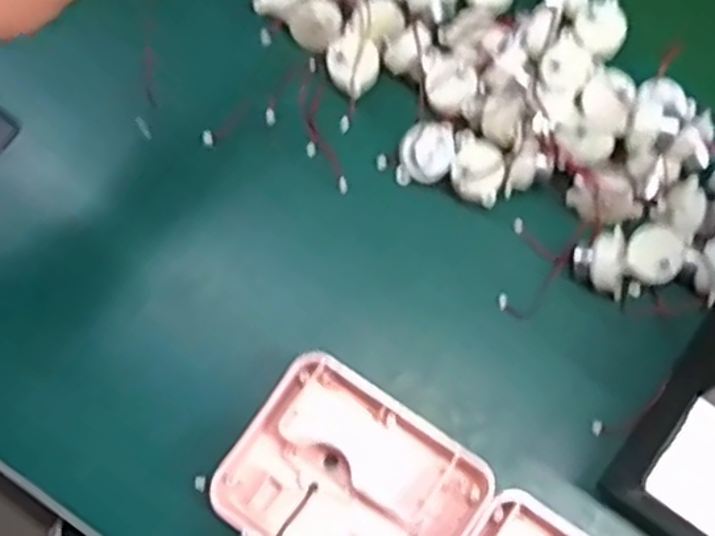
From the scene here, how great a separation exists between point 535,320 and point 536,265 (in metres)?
0.03

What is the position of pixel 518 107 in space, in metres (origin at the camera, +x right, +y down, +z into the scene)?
(0.096, -0.095, 0.485)

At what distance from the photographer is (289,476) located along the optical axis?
45.2 centimetres

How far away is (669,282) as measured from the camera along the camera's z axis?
0.47 m

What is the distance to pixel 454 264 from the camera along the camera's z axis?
0.50 metres

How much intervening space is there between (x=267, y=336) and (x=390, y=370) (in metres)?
0.09

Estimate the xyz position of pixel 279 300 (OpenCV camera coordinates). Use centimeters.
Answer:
(-5.0, 2.2, 53.1)

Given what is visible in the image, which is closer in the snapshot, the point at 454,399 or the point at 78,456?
the point at 454,399

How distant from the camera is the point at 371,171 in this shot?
513mm

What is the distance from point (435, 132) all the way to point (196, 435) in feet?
0.82

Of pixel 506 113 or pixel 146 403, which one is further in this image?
pixel 146 403

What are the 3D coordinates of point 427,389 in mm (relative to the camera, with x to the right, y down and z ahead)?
(43, 73, 484)

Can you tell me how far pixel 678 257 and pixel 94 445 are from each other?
39.3 centimetres

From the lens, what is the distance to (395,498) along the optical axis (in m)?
0.46

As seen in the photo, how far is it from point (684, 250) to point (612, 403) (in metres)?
0.10

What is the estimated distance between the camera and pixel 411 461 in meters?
0.46

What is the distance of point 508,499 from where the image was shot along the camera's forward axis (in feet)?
1.36

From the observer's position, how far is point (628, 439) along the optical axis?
46.0cm

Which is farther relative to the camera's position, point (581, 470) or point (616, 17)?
point (616, 17)

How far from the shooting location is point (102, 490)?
54.6cm

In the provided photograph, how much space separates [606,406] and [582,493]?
0.05 meters
